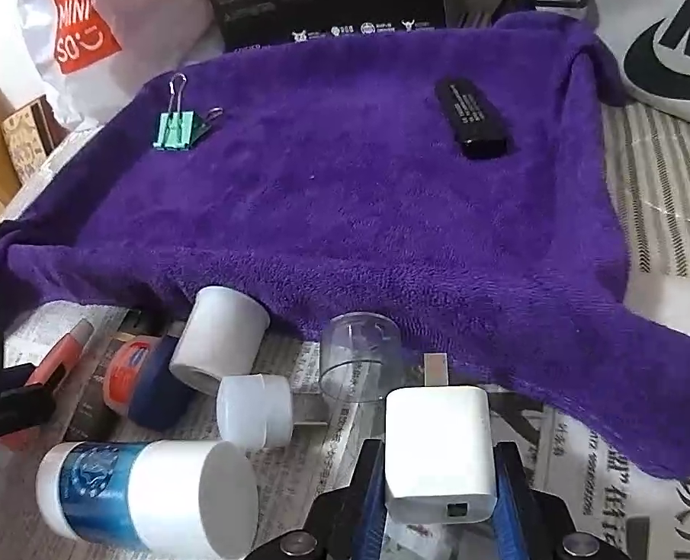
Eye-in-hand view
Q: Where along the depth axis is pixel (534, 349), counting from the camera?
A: Somewhere near 4.7 inches.
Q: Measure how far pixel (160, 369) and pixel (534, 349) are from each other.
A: approx 5.0 inches
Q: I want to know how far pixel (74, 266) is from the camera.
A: 8.2 inches or so.
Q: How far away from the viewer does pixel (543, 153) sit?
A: Looks like 8.0 inches.
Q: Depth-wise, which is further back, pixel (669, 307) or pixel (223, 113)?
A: Pixel (223, 113) is further.
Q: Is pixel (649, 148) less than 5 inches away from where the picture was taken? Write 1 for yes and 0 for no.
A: 0
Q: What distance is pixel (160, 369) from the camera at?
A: 6.2 inches or so.
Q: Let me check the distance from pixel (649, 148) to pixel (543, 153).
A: About 2.5 inches, straight-line.
